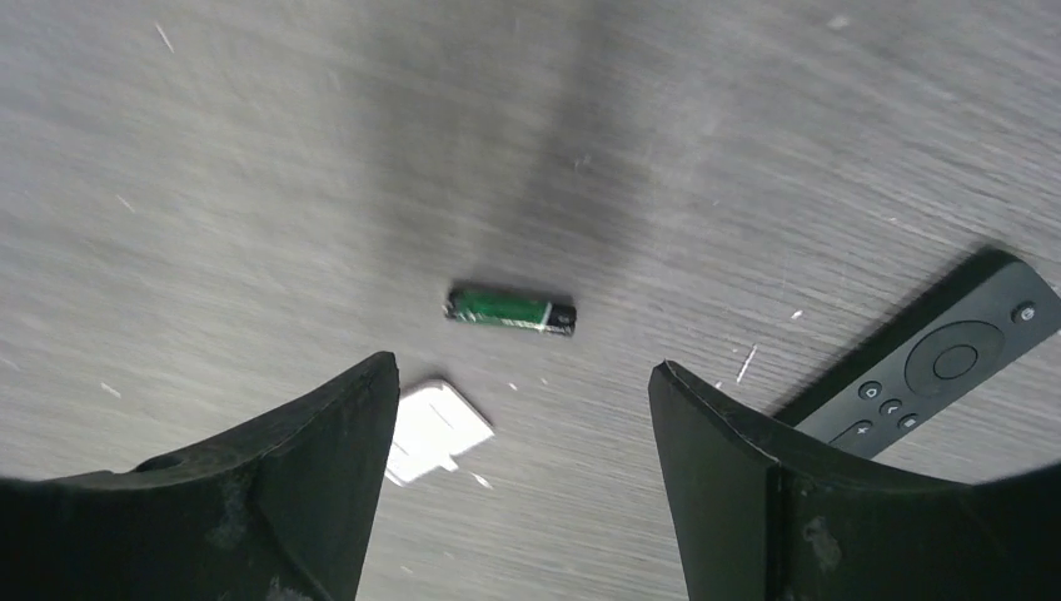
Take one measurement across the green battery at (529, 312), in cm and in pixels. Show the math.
Actual size ≈ 4.3 cm
Endpoints: (447, 302), (575, 319)
Apparent size = √((575 - 447)² + (319 - 302)²) = 129 px
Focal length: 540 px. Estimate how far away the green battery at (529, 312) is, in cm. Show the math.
Depth = focal length × actual size / apparent size = 540 × 4.3 / 129 = 18.0 cm
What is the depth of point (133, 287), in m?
0.180
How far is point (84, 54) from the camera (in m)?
0.145
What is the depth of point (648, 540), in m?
0.246
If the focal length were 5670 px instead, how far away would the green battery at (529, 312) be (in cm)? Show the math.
Depth = focal length × actual size / apparent size = 5670 × 4.3 / 129 = 189.0 cm
